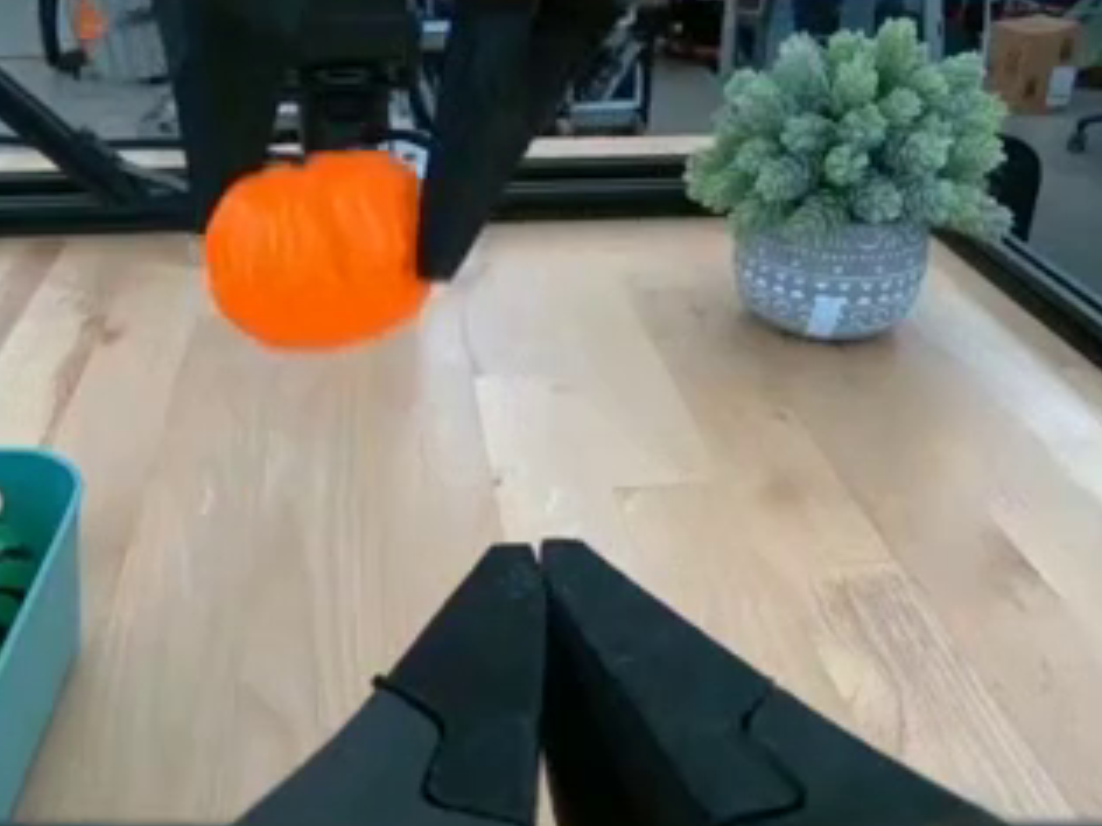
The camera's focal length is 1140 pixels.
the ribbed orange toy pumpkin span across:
1.7 in
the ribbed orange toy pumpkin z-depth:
9.0 in
